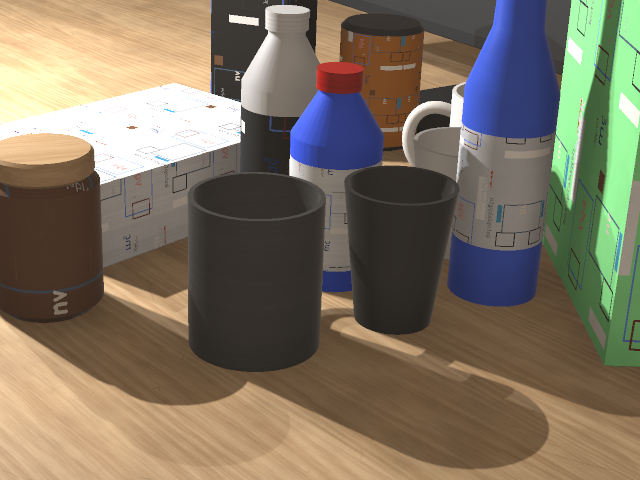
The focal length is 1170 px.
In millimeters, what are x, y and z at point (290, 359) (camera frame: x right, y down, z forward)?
(-17, 69, 675)

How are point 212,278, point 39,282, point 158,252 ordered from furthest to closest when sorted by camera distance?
1. point 158,252
2. point 39,282
3. point 212,278

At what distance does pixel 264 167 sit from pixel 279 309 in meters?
0.178

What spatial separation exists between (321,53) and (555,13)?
405 mm

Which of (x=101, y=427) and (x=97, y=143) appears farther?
(x=97, y=143)

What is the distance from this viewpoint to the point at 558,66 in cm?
103.3

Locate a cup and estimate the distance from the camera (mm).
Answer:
(397,244), 688 mm

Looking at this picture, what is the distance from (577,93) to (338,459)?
320 mm

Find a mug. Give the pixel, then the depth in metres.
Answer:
(255, 270), 0.645 metres

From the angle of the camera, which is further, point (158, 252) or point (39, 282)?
point (158, 252)

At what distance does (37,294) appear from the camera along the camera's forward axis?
0.701 metres

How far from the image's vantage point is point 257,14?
0.983 meters

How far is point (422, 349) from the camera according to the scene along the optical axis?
0.703 meters

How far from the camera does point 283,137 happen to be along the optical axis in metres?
0.800

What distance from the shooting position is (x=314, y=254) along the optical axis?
2.172ft

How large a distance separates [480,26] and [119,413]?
2.037 feet

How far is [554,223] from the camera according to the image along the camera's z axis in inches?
32.56

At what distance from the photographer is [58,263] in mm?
697

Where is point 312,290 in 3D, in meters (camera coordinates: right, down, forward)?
(-0.004, 0.029, 0.670)
